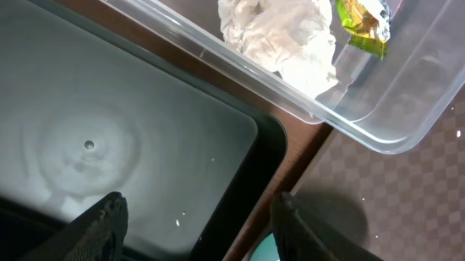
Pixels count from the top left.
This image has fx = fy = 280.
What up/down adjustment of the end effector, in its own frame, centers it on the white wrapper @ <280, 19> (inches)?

Shift 1.9 in up.

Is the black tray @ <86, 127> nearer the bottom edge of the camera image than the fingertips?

No.

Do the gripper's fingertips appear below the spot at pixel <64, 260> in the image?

No.

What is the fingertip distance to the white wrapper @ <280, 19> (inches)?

That's about 5.0 in.

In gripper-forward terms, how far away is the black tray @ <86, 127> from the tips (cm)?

It's 12.6 cm.

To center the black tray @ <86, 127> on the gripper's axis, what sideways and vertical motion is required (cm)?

You'd move 9.1 cm left and 4.1 cm down.

